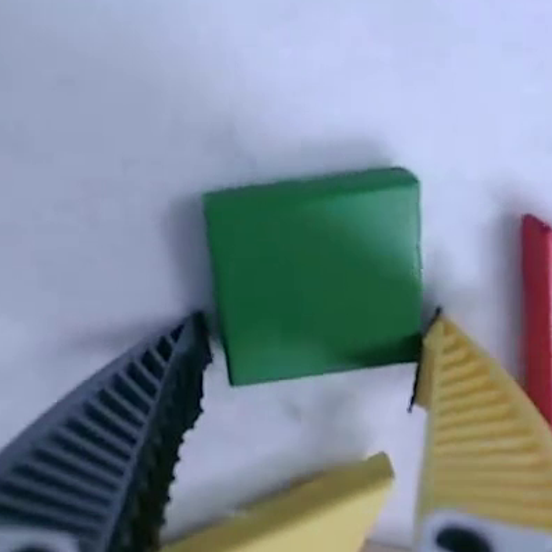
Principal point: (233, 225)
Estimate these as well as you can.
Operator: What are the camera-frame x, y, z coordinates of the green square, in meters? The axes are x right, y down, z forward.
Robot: (0.014, 0.005, 0.105)
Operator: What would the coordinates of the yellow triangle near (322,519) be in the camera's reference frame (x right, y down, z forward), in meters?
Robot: (0.017, 0.056, 0.120)
